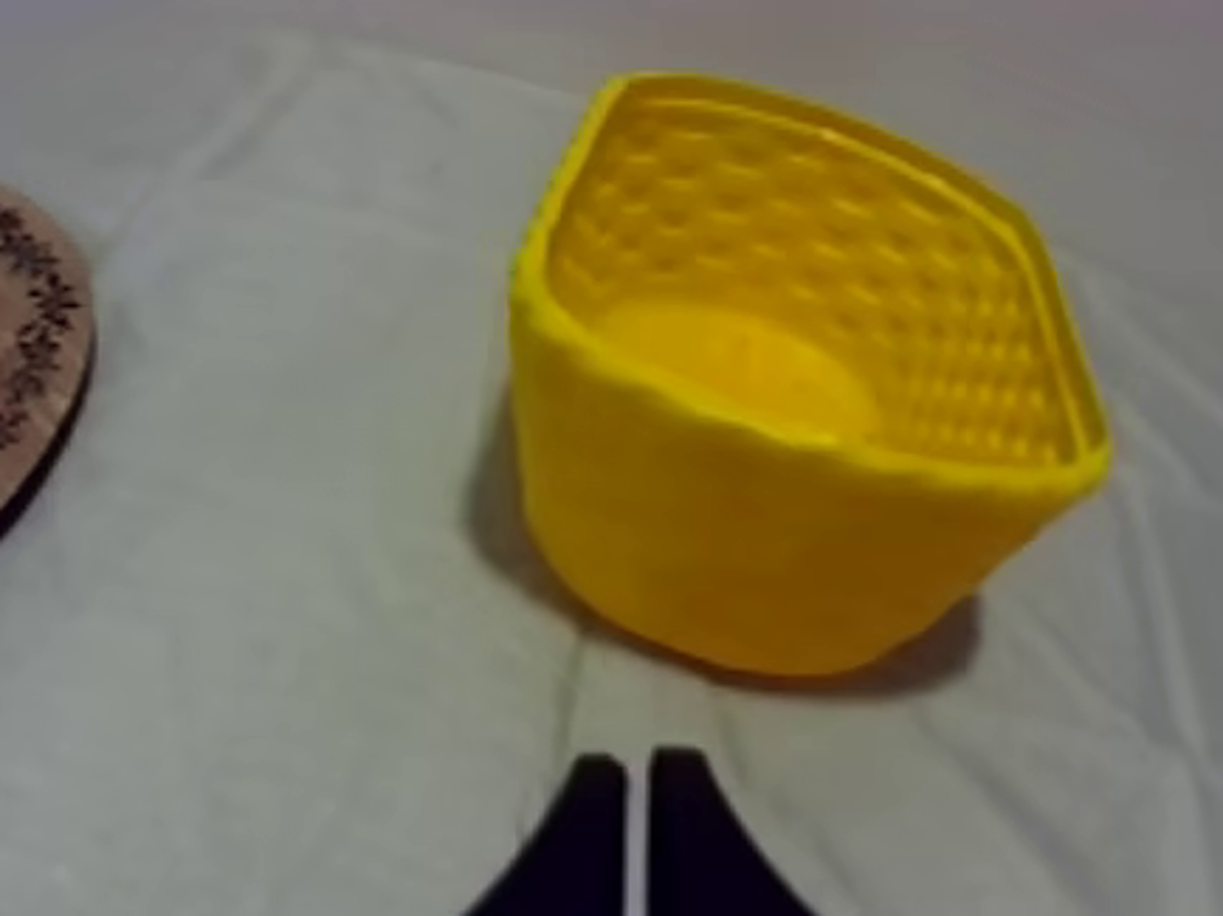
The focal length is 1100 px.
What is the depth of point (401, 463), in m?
0.37
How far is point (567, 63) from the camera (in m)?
0.60
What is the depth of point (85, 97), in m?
0.48
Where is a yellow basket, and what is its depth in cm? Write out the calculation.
Pixel: (872, 486)
Opposite edges: (518, 272), (1051, 515)
Size in pixels = sqrt((1051 - 518)^2 + (515 - 272)^2) = 586 px
True size: about 15.5 cm
Depth = focal length * true size / size in pixels = 1100 * 15.5 / 586 = 29.1 cm
